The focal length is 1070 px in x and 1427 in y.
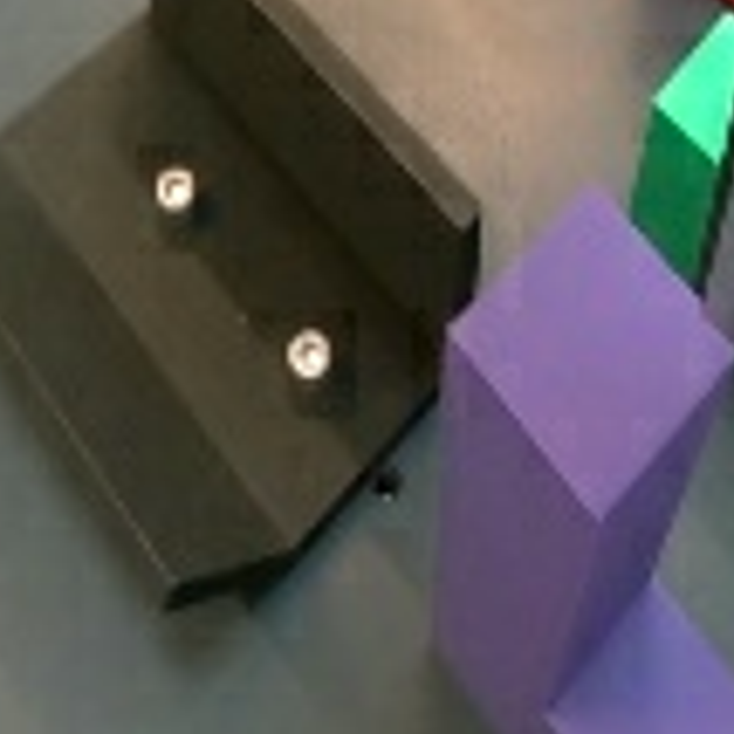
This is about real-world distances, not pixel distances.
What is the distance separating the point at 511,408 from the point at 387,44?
0.562ft

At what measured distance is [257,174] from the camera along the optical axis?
0.28 m

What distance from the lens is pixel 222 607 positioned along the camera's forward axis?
0.791ft

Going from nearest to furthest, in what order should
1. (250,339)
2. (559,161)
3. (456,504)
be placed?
1. (456,504)
2. (250,339)
3. (559,161)

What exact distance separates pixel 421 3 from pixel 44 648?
6.46 inches

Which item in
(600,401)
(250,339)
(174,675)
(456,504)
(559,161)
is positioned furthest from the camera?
(559,161)

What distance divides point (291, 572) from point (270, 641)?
0.040ft

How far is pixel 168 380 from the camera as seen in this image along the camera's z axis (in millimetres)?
254

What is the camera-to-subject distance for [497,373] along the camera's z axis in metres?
0.15

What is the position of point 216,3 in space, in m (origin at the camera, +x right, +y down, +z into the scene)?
(-0.036, -0.066, 0.258)

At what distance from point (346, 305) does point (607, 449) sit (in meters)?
0.12

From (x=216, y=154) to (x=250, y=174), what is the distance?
0.01 m

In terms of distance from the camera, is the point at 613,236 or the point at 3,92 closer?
the point at 613,236

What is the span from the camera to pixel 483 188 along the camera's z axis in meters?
0.28

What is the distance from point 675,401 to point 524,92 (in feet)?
0.52

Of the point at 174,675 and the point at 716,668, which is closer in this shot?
the point at 716,668

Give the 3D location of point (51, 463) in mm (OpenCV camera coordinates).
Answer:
(-72, 16, 255)

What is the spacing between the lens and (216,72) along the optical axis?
10.96 inches

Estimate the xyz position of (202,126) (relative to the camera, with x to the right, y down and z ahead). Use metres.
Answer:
(-0.043, -0.048, 0.282)

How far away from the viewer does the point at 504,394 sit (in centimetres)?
14.6

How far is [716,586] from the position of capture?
0.24m

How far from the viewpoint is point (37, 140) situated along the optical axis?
28.2 cm

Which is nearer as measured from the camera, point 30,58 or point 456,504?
point 456,504
